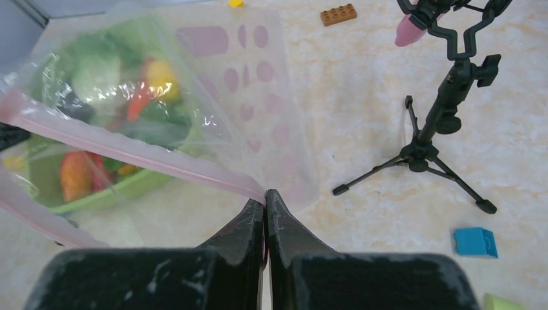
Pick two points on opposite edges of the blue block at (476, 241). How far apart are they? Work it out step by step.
True size: about 3.2 cm
Edge pixels: (476, 227), (476, 256)
Size in pixels = 256 - 227 = 29 px
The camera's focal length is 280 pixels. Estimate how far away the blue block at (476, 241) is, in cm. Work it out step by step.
Depth = focal length * true size / size in pixels = 280 * 3.2 / 29 = 30.9 cm
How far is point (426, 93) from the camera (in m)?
0.446
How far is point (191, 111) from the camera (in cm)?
47.8
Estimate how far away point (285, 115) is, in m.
0.474
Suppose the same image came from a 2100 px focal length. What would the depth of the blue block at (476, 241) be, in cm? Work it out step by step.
Depth = focal length * true size / size in pixels = 2100 * 3.2 / 29 = 231.7 cm
